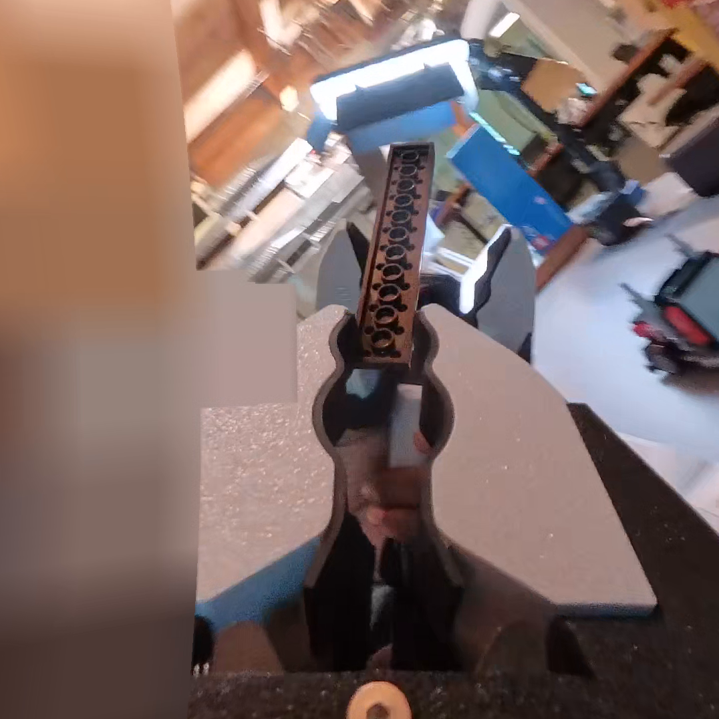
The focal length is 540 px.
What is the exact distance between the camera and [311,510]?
7.6 centimetres

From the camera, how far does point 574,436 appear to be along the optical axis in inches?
3.41

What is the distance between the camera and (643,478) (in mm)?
79

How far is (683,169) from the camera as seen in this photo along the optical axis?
1.694 ft

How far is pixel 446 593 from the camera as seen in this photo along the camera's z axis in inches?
2.86

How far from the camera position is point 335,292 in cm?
20.8

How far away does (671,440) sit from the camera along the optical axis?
10.66 inches

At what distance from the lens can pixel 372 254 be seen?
0.145m

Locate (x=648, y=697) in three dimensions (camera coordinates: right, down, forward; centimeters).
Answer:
(3.0, 3.5, 5.5)

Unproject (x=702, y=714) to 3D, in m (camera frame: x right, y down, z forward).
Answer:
(0.035, 0.036, 0.053)

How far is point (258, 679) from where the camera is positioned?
0.054 m
